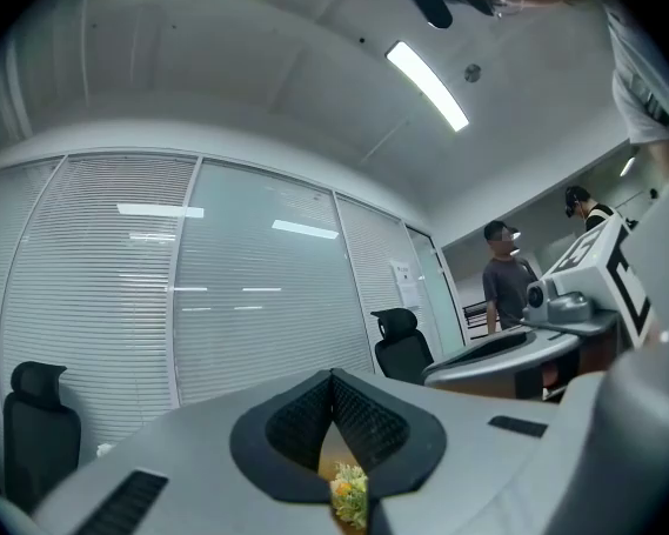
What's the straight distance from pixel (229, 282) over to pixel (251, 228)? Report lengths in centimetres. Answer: approximately 34.1 centimetres
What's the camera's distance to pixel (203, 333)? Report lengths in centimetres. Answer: approximately 60.2 centimetres
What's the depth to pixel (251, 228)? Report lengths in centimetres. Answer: approximately 92.9 centimetres
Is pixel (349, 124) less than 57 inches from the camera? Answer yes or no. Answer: no
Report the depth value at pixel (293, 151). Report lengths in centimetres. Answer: approximately 146.3 centimetres
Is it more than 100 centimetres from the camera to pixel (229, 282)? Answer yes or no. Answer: no
